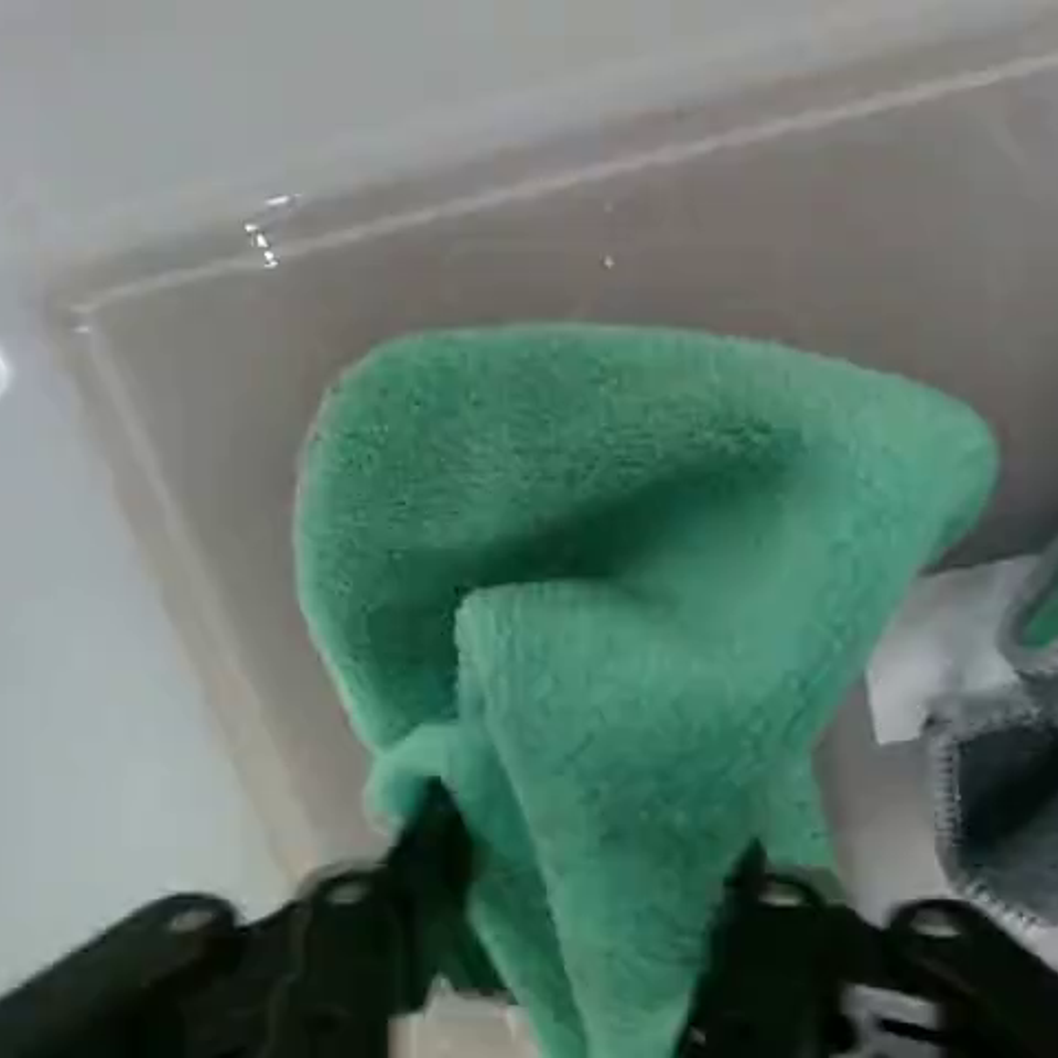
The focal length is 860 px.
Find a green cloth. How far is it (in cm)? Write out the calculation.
Location: (635, 574)
Edges: (467, 902), (702, 334)
Span in the image = sqrt((702 - 467)^2 + (902 - 334)^2) = 615 px
Actual span: about 9.5 cm
Depth = focal length * actual span / span in the image = 860 * 9.5 / 615 = 13.3 cm
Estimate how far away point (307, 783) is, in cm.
18.9
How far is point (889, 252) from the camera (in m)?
0.150
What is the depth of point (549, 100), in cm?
14.2
